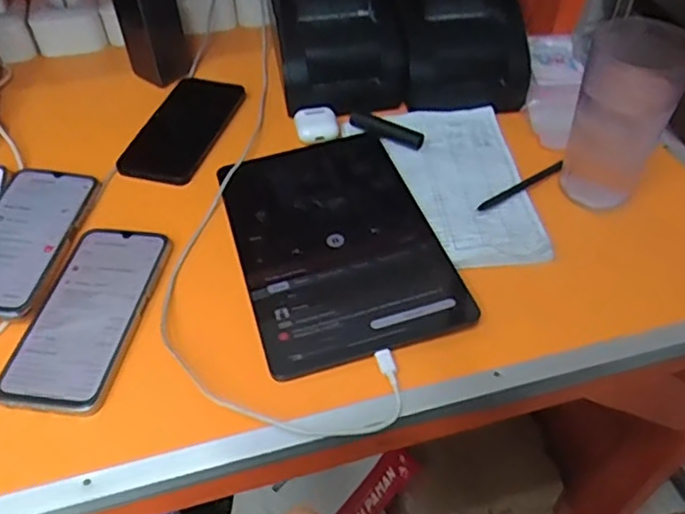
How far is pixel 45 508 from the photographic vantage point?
0.398 m

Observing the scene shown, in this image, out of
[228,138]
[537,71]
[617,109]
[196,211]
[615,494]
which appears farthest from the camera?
[615,494]

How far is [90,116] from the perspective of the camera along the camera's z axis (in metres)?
0.682

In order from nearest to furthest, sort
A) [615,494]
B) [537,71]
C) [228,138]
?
[228,138]
[537,71]
[615,494]

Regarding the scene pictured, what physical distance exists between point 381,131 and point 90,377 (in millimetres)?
363

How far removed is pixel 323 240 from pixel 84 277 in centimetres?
20.1

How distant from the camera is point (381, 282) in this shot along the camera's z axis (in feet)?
1.620

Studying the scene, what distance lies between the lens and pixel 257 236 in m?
0.541

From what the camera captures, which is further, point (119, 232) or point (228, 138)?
point (228, 138)

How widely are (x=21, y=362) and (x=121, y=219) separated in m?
0.159

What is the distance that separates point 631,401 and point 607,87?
0.883ft

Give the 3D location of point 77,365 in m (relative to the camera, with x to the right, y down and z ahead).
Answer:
(-0.194, 0.079, 0.452)

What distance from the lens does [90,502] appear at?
0.403 meters

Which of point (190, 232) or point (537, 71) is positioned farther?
point (537, 71)

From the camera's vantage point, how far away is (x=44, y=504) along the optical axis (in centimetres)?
39.8

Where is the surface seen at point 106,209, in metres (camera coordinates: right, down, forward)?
(-0.217, -0.044, 0.570)

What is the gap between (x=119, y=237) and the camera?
1.786ft

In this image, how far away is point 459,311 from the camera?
475 mm

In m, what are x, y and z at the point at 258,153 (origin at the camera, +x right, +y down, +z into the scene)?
(-0.084, -0.102, 0.613)

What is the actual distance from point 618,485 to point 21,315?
872mm

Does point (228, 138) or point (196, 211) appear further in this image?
point (228, 138)

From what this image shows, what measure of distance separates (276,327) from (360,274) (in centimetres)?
8.1

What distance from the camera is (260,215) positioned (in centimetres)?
55.6
